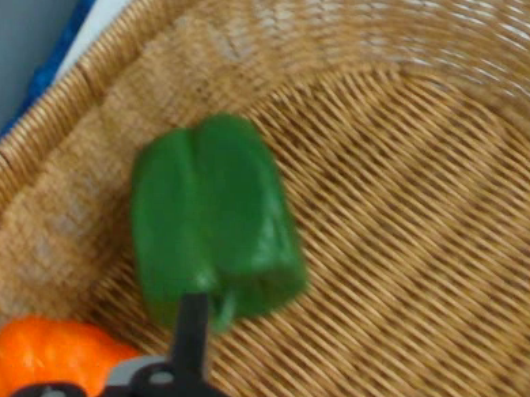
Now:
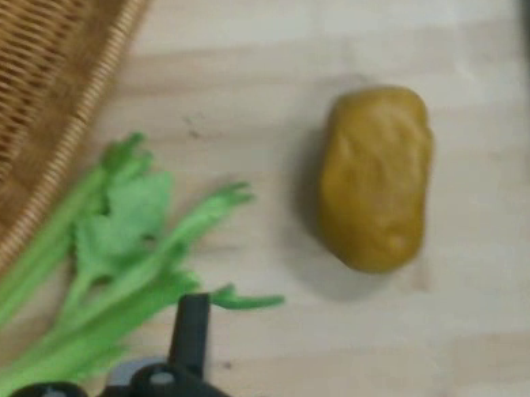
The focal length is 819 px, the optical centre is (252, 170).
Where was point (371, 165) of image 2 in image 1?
out of view
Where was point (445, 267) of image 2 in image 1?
out of view
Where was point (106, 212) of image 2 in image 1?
out of view
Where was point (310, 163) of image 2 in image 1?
out of view
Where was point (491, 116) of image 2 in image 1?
out of view
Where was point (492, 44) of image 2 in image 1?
out of view
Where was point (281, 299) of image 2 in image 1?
out of view
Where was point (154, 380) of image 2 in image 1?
on the gripper
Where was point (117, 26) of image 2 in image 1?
out of view
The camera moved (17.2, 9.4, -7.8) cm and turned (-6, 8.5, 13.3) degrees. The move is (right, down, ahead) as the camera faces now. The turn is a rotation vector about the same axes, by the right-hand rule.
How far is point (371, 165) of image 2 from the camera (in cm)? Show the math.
In image 1: out of view, so can't triangulate
Depth ≈ 37.9 cm
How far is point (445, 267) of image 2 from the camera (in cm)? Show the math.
In image 1: out of view, so can't triangulate
Depth ≈ 41.5 cm
